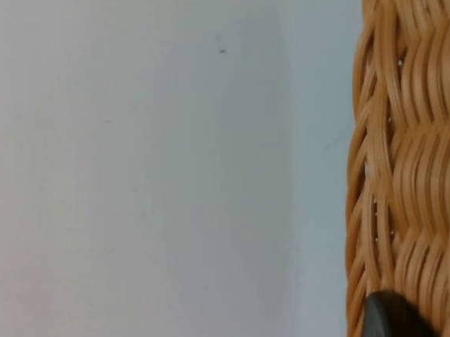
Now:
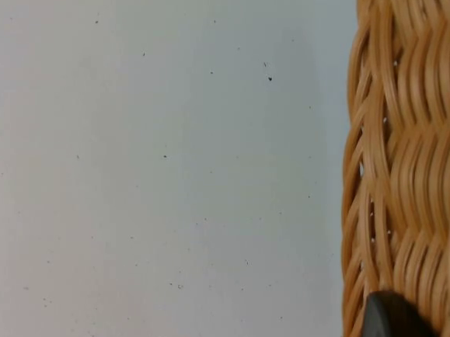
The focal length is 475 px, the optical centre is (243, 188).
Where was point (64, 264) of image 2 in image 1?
[6, 222]
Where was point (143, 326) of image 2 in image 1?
[84, 287]
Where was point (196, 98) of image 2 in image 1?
[148, 65]
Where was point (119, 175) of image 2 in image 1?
[65, 137]
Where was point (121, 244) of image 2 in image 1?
[65, 206]
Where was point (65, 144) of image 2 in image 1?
[11, 104]
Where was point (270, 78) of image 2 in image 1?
[224, 51]
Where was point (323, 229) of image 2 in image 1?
[272, 202]
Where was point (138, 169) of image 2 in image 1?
[86, 133]
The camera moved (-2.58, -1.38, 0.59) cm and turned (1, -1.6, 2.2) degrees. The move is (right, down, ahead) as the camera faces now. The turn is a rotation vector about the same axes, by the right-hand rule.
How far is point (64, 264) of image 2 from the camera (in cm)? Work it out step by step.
Match in image 1: (6, 222)
Lens distortion: small
Corrected for the turn = (6, 222) rotated by (-1, 1.6, -2.2) degrees = (24, 239)
Parallax in x = 24 − 64 = -40 px
Pixels from centre = 24 − 243 = -219 px
Depth = (focal length × move right − pixels from centre × move ahead) / parallax = (475 × (-2.58) − (-219) × 0.59) / (-40) = (-1225.5 − (-129.21)) / (-40) = -1096.29 / (-40) = 27.4 cm
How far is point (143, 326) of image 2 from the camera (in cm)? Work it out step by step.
Match in image 1: (84, 287)
Lens distortion: small
Corrected for the turn = (84, 287) rotated by (-1, 1.6, -2.2) degrees = (102, 301)
Parallax in x = 102 − 143 = -41 px
Pixels from centre = 102 − 243 = -141 px
Depth = (focal length × move right − pixels from centre × move ahead) / parallax = (475 × (-2.58) − (-141) × 0.59) / (-41) = (-1225.5 − (-83.19)) / (-41) = -1142.31 / (-41) = 27.9 cm
